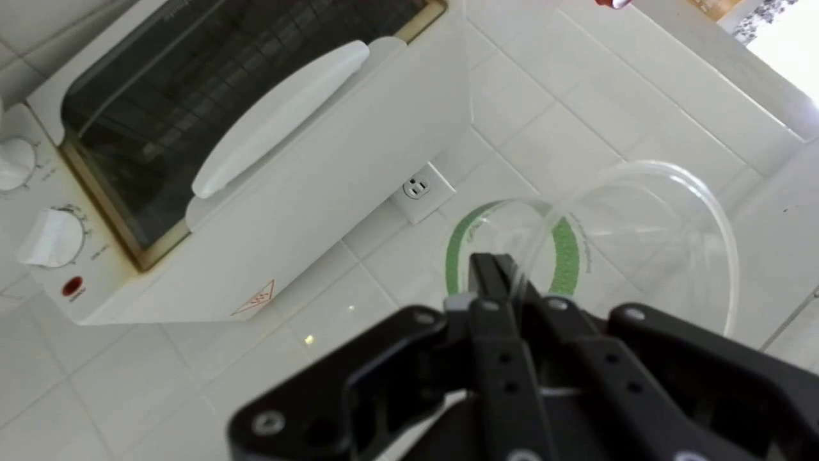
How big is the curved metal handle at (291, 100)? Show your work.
Real span ~ 14.5 cm
Opposite edges: (192, 187), (361, 41)
Span in the image = sqrt((361 - 192)**2 + (187 - 41)**2) = 223 px
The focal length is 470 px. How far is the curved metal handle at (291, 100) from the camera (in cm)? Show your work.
Distance = focal length * real span / span in the image = 470 * 14.5 / 223 = 30.6 cm
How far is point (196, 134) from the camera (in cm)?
45.5
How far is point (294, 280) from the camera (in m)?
0.55
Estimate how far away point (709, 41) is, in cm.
62.7
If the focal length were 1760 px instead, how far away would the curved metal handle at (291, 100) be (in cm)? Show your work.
Distance = focal length * real span / span in the image = 1760 * 14.5 / 223 = 114.4 cm
